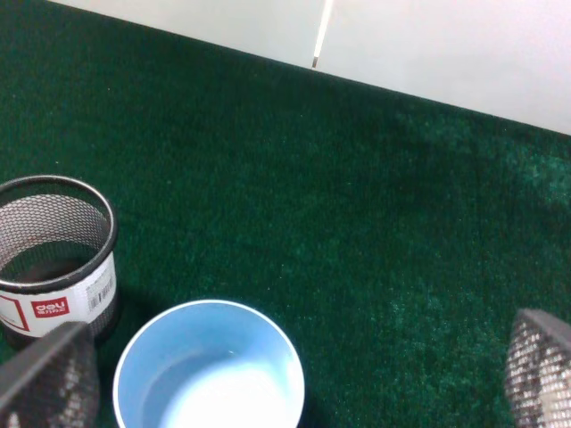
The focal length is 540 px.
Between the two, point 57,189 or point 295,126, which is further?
point 295,126

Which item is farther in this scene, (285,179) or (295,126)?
(295,126)

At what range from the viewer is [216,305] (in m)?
0.366

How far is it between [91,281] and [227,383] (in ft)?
0.400

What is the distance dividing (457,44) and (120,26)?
0.398 metres

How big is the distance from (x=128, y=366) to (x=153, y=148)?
0.255 metres

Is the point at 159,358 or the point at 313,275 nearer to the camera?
the point at 159,358

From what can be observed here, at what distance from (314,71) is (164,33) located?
0.615ft

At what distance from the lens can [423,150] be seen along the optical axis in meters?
0.609

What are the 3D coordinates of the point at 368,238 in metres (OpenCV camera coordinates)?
(0.075, 0.022, 0.508)

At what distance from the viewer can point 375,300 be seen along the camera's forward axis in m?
0.463

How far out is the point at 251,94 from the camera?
0.618 metres

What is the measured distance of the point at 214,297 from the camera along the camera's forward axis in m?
0.437

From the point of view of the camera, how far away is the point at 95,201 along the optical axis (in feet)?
1.193

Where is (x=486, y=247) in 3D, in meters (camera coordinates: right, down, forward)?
(0.192, 0.032, 0.528)

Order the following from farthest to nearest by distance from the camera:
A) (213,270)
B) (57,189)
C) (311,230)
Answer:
1. (311,230)
2. (213,270)
3. (57,189)

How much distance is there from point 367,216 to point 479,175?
0.157 meters

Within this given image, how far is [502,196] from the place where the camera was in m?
0.581

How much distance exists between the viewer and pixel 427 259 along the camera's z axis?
19.84 inches

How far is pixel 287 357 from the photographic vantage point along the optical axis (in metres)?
0.358

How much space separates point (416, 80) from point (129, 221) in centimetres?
39.6

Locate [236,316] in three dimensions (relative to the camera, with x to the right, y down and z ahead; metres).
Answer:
(-0.035, 0.070, 0.372)

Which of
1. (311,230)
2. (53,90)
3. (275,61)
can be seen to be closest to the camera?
(311,230)
